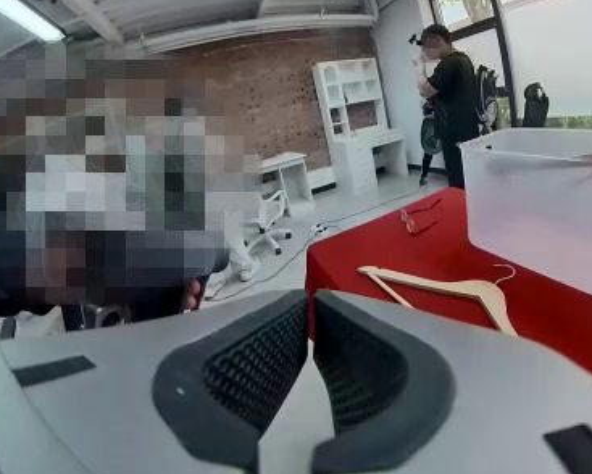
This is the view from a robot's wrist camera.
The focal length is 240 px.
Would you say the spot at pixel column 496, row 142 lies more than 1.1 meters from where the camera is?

no

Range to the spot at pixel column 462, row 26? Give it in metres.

1.79

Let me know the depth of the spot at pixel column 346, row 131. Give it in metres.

3.21

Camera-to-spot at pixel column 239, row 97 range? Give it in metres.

2.84

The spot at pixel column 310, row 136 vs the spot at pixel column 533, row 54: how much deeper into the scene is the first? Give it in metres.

1.95

